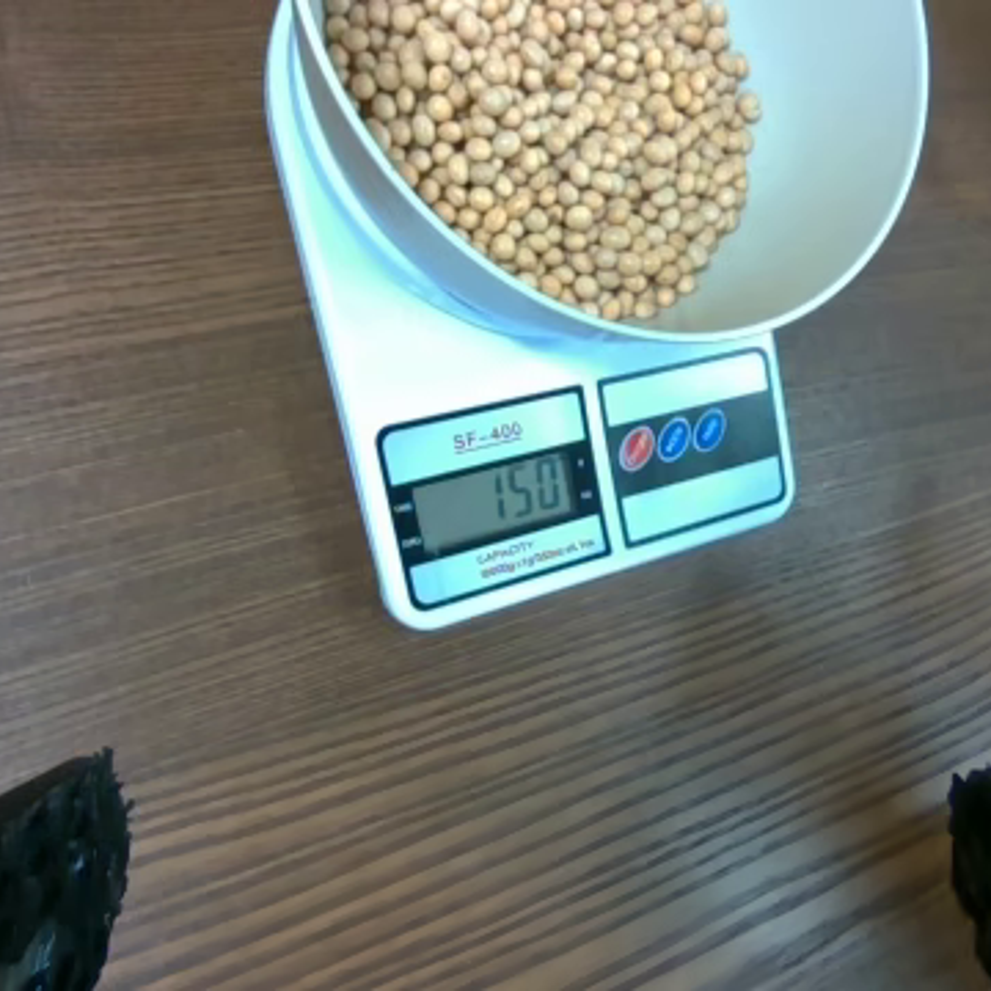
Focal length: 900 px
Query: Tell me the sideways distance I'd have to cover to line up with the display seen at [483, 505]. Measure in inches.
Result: Best guess: 0.9 inches left.
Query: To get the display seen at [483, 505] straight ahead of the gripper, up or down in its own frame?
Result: To aim directly at the display seen at [483, 505], the end effector must shift, in its own frame, down.
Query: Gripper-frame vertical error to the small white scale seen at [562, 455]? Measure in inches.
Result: For the arm to point straight at the small white scale seen at [562, 455], its up/down shift in the gripper's own frame is 1.5 inches down.
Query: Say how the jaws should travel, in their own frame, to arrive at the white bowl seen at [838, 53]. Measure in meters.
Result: The hand-frame displacement from the fingertips to the white bowl seen at [838, 53] is 0.080 meters right, 0.075 meters up and 0.215 meters forward.
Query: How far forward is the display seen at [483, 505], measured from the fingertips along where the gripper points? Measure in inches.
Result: Estimated 6.7 inches.
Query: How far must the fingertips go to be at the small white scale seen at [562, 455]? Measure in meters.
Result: Around 0.190 meters to the small white scale seen at [562, 455].
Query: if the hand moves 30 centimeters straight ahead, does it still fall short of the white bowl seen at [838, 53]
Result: No
